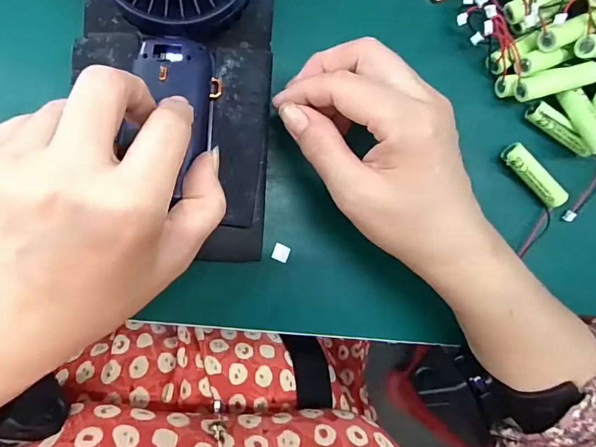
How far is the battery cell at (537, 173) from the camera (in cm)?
29.1
